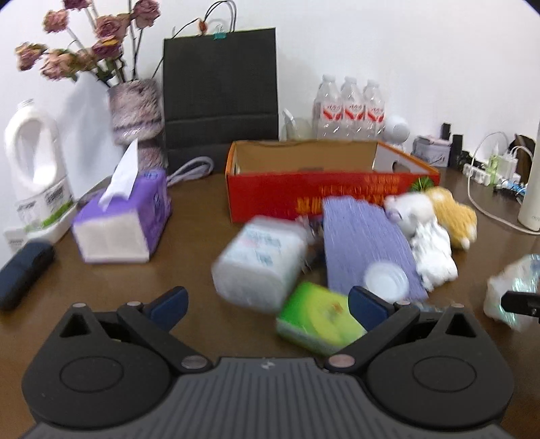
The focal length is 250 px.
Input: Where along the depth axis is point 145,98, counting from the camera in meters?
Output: 0.460 meters.
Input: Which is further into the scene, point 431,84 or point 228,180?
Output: Point 431,84.
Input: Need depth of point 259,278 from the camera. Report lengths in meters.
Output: 0.193 meters.
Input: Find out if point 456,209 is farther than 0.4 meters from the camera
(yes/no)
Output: No.
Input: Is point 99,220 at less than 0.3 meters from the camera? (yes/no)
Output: Yes.
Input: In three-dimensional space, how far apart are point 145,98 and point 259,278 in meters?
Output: 0.498 meters.
